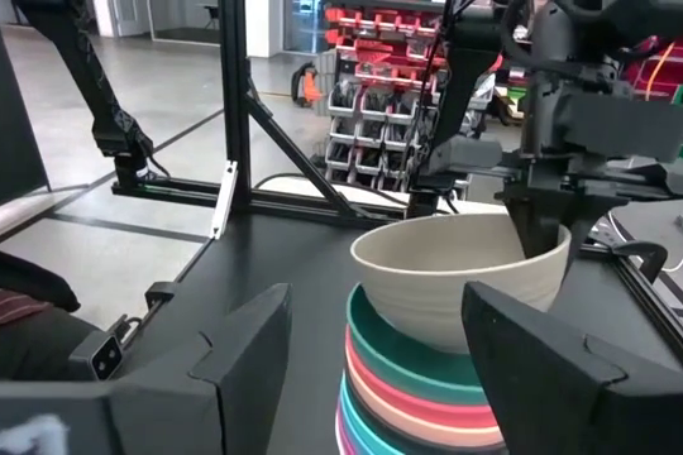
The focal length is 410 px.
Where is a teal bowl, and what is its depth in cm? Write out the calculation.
Location: (434, 386)
Edge pixels: (348, 318), (483, 405)
Apparent size = sqrt((483 - 348)^2 + (405 - 318)^2) = 161 px
Actual size ≈ 10.3 cm
Depth = focal length * actual size / apparent size = 410 * 10.3 / 161 = 26.2 cm
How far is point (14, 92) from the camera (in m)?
2.24
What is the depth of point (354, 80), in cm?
225.0
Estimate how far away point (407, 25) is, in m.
2.03
